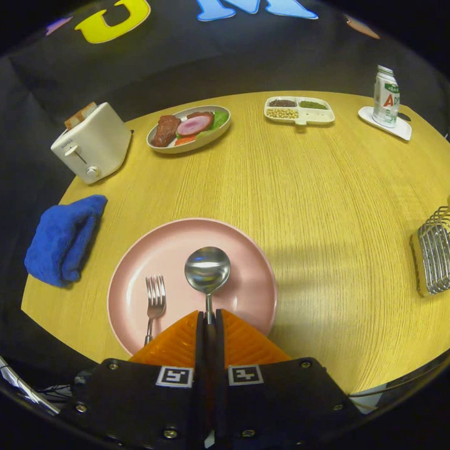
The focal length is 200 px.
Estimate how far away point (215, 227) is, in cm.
21.7
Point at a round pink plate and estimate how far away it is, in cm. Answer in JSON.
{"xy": [244, 294], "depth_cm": 18.9}
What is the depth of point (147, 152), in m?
0.407
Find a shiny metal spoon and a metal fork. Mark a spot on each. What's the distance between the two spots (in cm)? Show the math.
Shiny metal spoon: pixel (207, 270), depth: about 15.9 cm
Metal fork: pixel (154, 300), depth: about 21.0 cm
Gap across the image: about 7.9 cm
Depth gap = 21.0 - 15.9 = 5.1 cm
Total distance = sqrt(gap across the image^2 + depth gap^2) = sqrt(7.9^2 + 5.1^2) = 9.4 cm
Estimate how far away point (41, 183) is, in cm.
58.2
